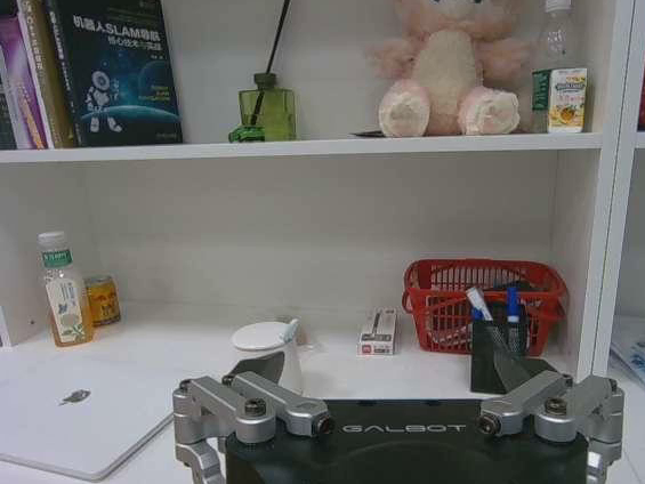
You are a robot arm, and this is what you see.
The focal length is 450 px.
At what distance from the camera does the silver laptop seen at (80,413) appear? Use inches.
22.7 inches
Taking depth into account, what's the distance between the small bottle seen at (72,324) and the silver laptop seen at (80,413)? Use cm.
27.7 centimetres
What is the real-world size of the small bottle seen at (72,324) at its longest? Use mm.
203 millimetres
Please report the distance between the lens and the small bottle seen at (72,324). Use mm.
791 millimetres
